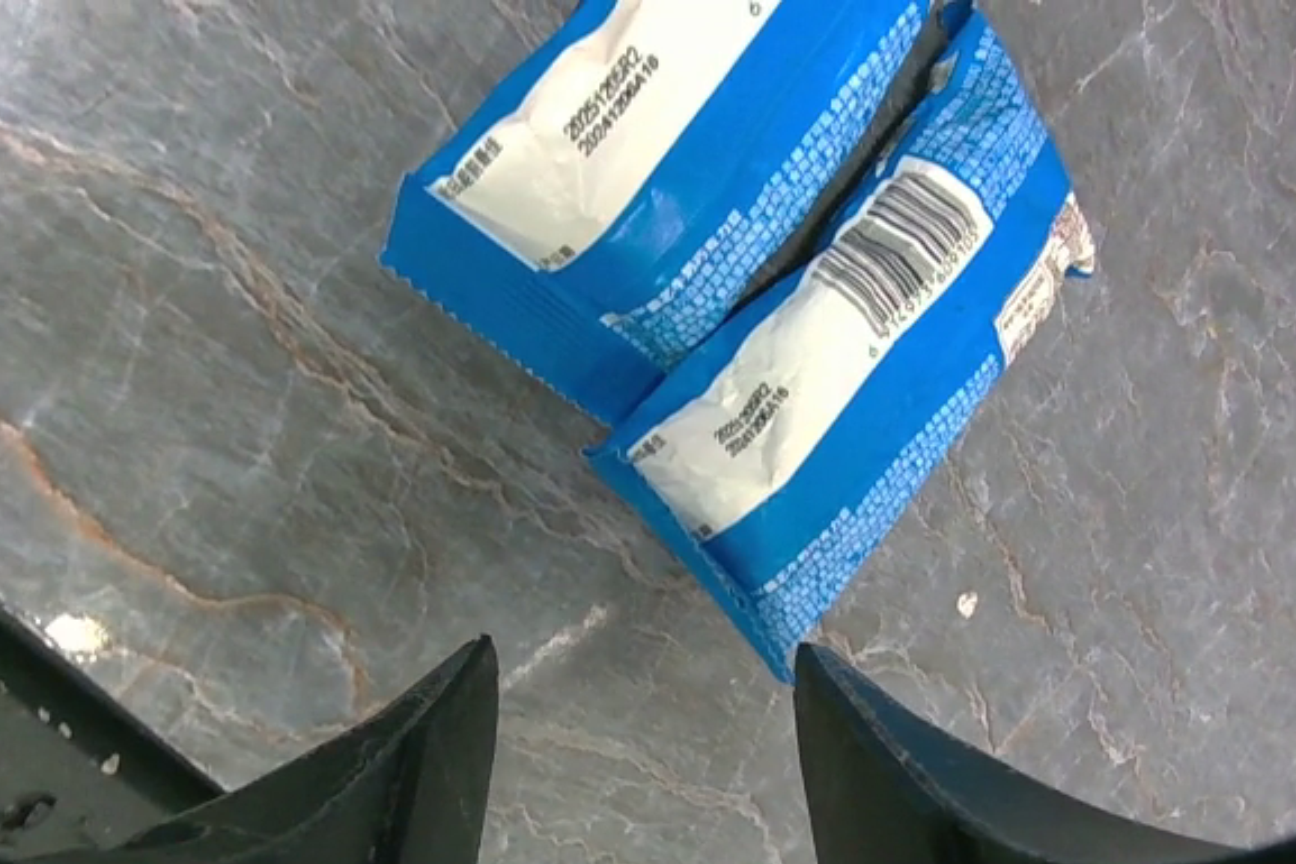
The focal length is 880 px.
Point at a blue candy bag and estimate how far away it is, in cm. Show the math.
Pixel: (603, 212)
Endpoints: (547, 45), (787, 237)
Size in the image = √((787 - 547)² + (237 - 45)²) = 307 px
Real size ≈ 4.8 cm
Depth = focal length · real size / size in the image = 880 · 4.8 / 307 = 13.8 cm
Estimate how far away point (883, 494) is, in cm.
16.4
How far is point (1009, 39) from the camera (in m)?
0.177
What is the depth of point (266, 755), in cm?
15.5
